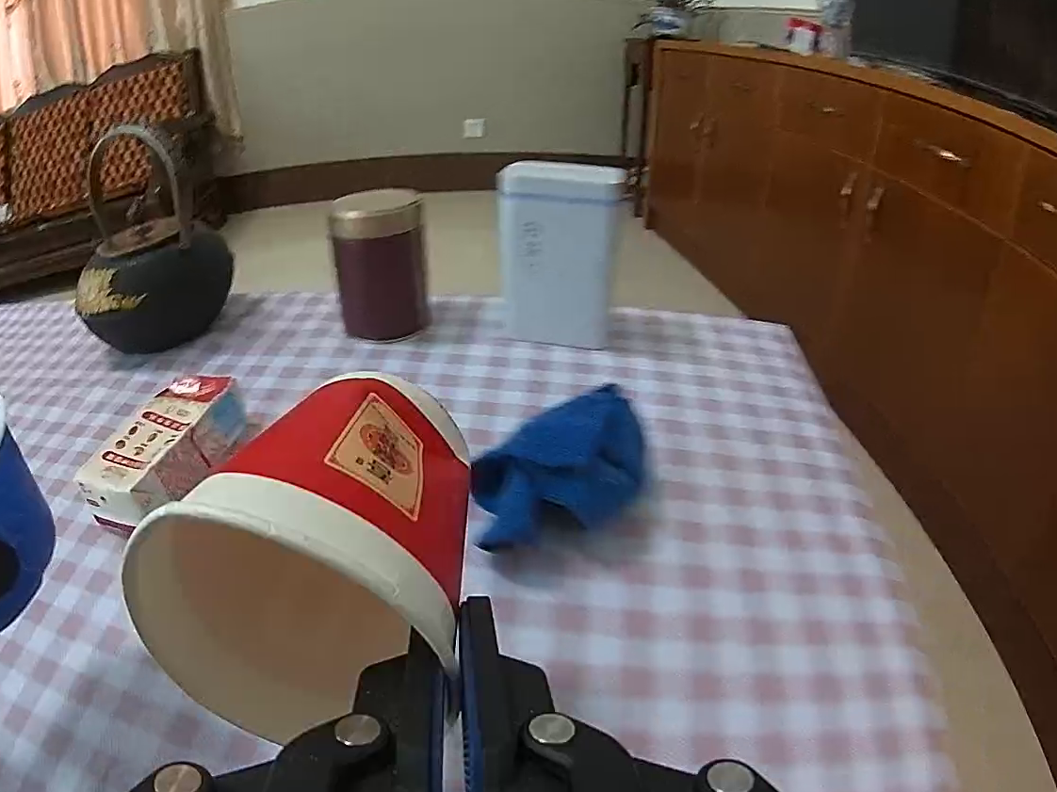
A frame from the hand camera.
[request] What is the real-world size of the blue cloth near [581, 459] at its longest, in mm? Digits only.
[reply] 83
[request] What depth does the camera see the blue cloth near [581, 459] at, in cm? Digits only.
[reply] 24
